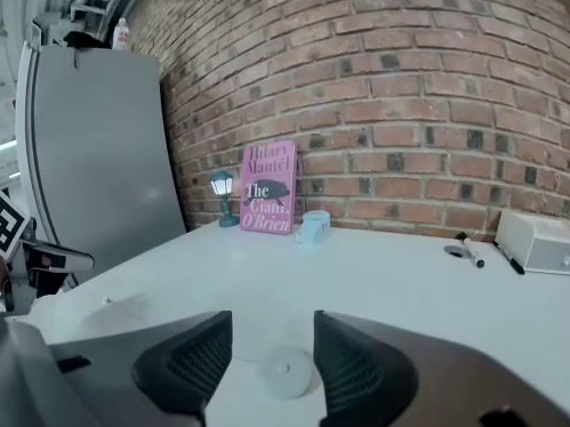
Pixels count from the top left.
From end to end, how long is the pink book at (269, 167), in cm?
Lengthwise, the pink book at (269, 167) comes in at around 23.8 centimetres.
